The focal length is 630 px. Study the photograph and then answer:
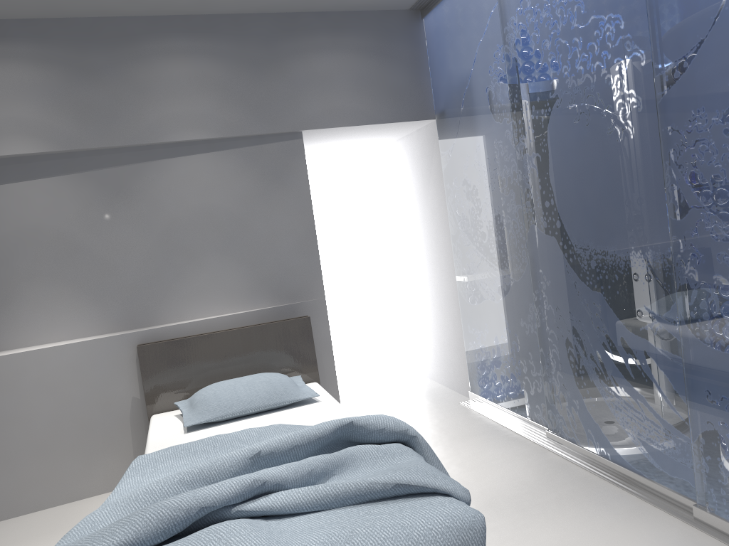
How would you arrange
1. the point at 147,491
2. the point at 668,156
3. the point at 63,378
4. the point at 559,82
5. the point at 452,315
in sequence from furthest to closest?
the point at 452,315, the point at 63,378, the point at 559,82, the point at 668,156, the point at 147,491

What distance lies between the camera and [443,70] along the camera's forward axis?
412 cm

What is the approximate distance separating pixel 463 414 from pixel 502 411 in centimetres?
29

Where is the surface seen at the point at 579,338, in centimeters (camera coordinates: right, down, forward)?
(105, 32, 308)

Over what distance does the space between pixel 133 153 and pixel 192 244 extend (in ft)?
2.13

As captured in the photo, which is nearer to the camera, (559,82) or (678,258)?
(678,258)

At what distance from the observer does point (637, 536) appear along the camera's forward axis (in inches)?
96.1

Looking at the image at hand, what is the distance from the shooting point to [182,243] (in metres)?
3.91

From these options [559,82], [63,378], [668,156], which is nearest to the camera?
[668,156]

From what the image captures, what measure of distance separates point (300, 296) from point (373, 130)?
1310 millimetres

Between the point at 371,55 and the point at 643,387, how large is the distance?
2716mm

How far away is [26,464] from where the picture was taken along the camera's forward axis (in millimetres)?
3506

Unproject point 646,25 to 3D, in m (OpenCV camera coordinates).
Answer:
(1.06, -0.93, 2.37)

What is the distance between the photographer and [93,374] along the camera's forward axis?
11.9 ft

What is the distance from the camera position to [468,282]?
13.9 feet

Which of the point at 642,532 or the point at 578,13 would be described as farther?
the point at 578,13

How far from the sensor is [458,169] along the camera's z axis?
4130 mm

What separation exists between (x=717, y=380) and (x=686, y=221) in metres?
0.58

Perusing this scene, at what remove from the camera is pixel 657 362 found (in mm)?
2586

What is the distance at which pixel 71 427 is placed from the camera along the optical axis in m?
3.59

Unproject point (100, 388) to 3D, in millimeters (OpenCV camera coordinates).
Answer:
(-1528, 669, 3649)

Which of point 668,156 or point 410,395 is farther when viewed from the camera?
point 410,395

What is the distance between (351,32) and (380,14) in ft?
0.81
